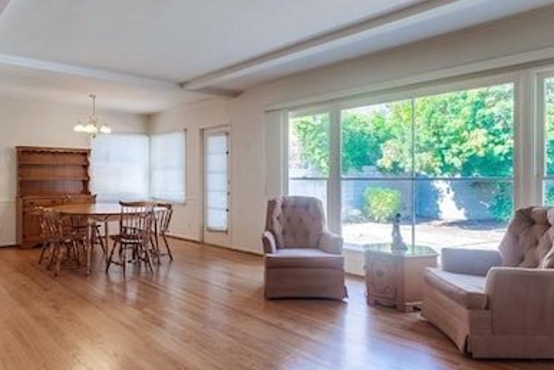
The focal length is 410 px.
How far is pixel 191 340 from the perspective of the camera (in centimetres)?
298

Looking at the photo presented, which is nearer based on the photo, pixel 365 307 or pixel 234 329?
pixel 234 329

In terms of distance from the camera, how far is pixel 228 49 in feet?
14.8

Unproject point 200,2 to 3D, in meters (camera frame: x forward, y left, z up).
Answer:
(3.20, 0.63, 1.48)

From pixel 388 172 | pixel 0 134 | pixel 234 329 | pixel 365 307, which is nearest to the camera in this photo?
pixel 234 329

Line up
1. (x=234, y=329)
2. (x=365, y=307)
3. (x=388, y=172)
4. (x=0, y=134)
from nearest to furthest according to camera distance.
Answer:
(x=234, y=329) < (x=365, y=307) < (x=388, y=172) < (x=0, y=134)

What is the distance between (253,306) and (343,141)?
8.28ft

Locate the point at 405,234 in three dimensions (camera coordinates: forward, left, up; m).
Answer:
(4.92, -1.40, -0.55)

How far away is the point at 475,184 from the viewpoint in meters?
4.39

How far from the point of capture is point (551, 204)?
396 cm

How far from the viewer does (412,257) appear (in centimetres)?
402

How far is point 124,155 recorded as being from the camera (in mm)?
8085

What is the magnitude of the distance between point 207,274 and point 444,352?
9.12 feet

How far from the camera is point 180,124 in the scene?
7.78 m

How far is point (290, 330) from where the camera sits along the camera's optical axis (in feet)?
10.9

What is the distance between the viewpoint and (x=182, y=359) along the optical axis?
2.68 meters

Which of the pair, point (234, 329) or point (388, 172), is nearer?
point (234, 329)

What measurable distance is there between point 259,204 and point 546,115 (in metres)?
3.63

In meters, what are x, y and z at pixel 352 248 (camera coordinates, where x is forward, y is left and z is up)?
(5.31, -0.89, -0.79)

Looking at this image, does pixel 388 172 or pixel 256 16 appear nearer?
pixel 256 16

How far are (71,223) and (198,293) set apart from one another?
2.34 metres

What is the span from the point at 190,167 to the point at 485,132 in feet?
16.2

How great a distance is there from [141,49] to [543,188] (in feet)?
13.4
